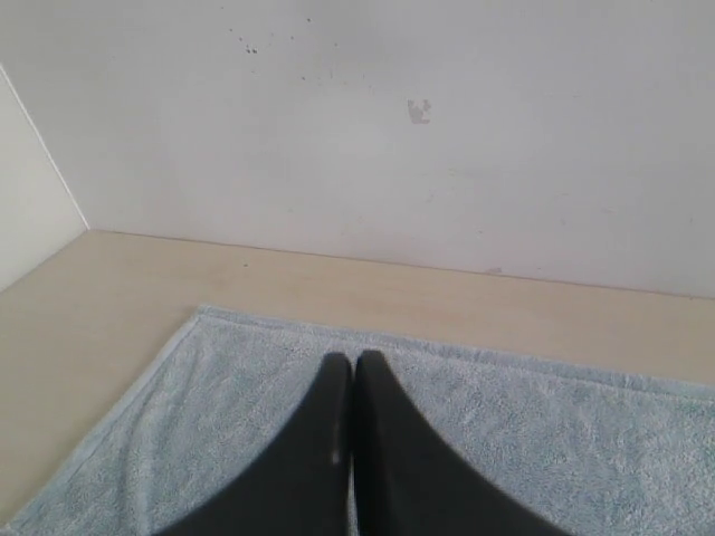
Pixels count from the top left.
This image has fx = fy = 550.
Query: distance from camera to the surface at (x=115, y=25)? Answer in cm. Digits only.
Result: 72.4
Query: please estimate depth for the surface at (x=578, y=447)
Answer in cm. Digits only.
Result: 50.1
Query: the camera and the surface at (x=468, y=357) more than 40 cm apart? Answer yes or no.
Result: Yes
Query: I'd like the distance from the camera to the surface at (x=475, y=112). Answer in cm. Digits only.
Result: 60.2
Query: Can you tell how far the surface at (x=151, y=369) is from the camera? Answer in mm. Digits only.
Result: 663
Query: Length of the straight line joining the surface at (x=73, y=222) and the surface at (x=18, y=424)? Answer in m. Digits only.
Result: 0.474
